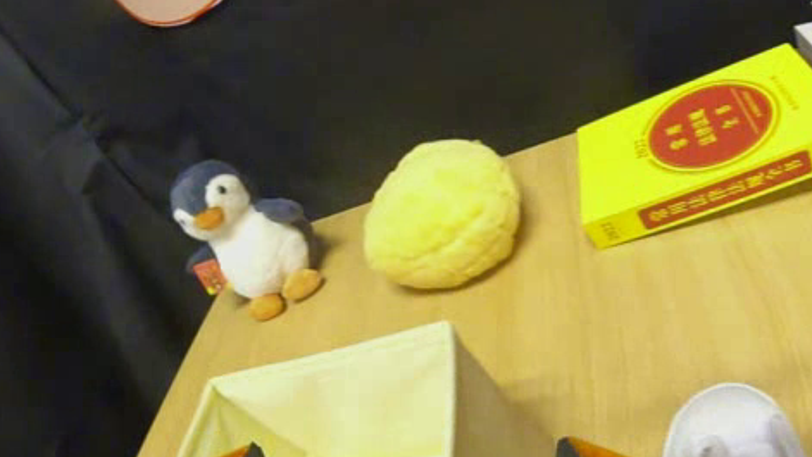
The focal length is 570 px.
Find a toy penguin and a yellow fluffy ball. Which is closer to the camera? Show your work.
Toy penguin: pixel (252, 228), depth ~ 62.8 cm
Yellow fluffy ball: pixel (443, 214), depth ~ 49.1 cm
Depths: 49.1 < 62.8
Closer to the camera: yellow fluffy ball
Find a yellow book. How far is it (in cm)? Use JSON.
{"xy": [750, 128], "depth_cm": 41.8}
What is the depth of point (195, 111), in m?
0.879
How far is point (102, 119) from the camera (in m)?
0.931
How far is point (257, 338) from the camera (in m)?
0.675
